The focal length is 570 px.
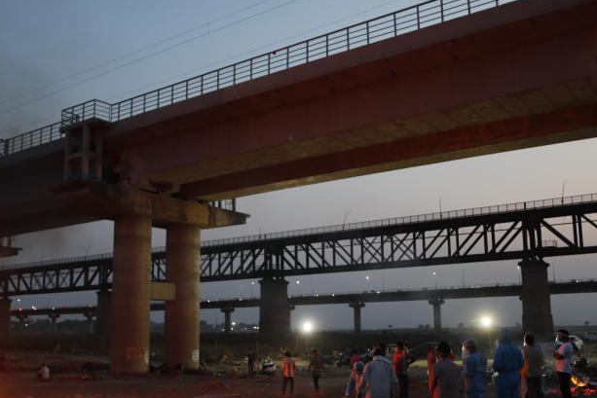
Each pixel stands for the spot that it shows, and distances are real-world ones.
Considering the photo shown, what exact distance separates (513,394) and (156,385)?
726 inches

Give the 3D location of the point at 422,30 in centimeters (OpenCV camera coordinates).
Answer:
(422, -572, 1991)

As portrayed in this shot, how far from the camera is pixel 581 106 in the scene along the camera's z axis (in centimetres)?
2089

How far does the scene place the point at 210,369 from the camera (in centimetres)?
3445

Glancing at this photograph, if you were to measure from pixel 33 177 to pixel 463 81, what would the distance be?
25.5m

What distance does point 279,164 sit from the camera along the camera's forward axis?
2832cm

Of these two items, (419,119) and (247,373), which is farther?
(247,373)

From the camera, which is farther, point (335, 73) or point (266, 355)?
point (266, 355)

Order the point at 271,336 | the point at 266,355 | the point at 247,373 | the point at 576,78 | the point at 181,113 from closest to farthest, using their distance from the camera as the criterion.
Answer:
1. the point at 576,78
2. the point at 181,113
3. the point at 247,373
4. the point at 266,355
5. the point at 271,336

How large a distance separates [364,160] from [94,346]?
53473 mm

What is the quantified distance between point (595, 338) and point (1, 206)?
64077mm

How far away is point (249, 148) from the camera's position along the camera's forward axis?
24800 millimetres

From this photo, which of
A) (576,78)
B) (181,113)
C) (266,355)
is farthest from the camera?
(266,355)

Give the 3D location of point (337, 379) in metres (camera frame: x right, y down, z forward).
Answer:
(1.87, 8.75, 27.28)

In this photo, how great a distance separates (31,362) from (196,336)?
18208 mm

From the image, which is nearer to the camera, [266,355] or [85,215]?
[85,215]

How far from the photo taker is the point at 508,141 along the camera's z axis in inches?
916

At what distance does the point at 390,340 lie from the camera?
7468cm

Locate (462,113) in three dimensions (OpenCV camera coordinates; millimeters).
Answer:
(5750, -2995, 20360)

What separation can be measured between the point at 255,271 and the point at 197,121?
46.2m

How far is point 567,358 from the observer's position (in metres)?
12.3

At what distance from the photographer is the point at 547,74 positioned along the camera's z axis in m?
18.5

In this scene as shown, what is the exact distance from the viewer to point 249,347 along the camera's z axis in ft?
197
